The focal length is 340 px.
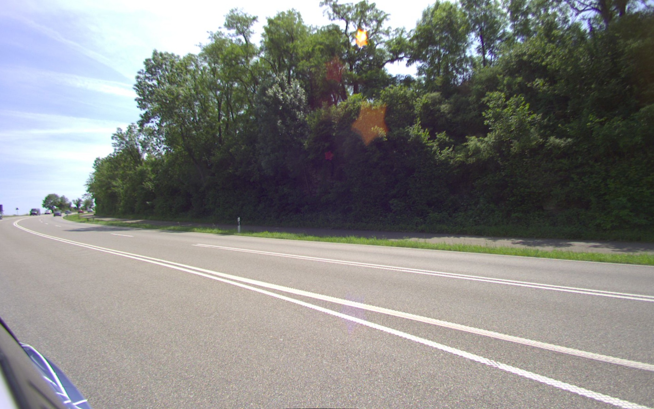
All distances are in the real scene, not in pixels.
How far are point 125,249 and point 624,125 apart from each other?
21025mm

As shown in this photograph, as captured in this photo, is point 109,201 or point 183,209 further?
point 109,201

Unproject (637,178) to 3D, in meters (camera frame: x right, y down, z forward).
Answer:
(13.15, -1.01, 14.17)

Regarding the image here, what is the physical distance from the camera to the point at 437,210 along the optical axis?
20690mm

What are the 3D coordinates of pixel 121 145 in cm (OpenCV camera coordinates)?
(-3340, -944, 5655)

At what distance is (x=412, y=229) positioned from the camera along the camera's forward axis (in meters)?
20.2

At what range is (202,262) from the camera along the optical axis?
9.86m

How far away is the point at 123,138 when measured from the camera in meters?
55.3

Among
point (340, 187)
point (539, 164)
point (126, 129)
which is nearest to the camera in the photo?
point (539, 164)

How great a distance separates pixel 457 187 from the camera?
21.6 m

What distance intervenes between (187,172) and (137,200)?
27.2 metres

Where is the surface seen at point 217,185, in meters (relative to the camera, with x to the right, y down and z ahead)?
(-12.00, -2.04, 39.03)

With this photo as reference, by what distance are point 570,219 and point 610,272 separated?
9.98 meters

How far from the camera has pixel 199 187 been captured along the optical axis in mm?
40308

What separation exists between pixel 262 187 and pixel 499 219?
2017 cm

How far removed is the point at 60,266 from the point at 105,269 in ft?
5.80

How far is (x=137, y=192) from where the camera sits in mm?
54366

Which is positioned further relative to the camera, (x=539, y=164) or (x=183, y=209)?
(x=183, y=209)

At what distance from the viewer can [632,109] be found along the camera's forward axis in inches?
624

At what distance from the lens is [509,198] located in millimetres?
18475

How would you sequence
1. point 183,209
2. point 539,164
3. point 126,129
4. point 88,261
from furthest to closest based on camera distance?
point 126,129 → point 183,209 → point 539,164 → point 88,261

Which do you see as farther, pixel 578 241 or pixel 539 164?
pixel 539 164

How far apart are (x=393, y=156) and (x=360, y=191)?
10.5 feet
